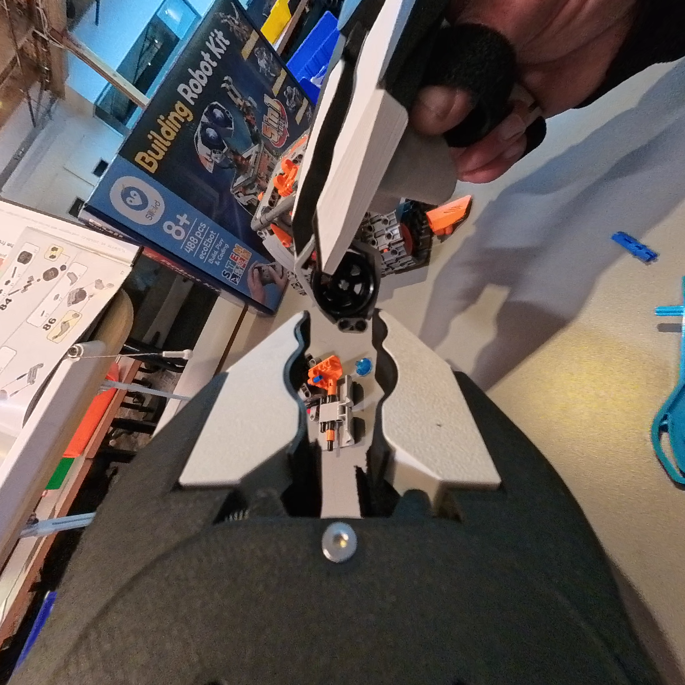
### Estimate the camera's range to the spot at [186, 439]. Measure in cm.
7.2

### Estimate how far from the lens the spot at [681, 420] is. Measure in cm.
12.0

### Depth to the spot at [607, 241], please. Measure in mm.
169

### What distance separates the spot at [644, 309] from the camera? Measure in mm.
146

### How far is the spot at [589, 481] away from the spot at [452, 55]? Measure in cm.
18.7

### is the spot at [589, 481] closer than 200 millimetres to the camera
Yes.

